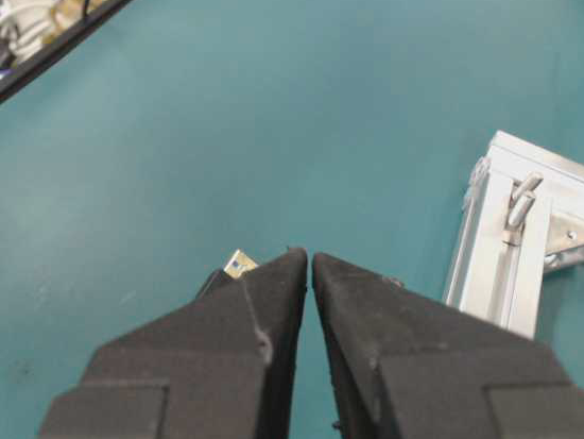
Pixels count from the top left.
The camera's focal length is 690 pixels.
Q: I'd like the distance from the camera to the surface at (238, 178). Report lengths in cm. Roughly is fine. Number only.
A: 30
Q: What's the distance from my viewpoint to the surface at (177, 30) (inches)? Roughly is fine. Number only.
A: 14
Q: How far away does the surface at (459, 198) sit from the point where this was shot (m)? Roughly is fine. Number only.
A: 0.32
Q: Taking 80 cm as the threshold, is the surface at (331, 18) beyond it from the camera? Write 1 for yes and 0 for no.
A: 0
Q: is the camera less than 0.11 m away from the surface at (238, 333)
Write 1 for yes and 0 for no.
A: 1
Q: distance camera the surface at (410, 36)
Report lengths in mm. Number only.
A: 397
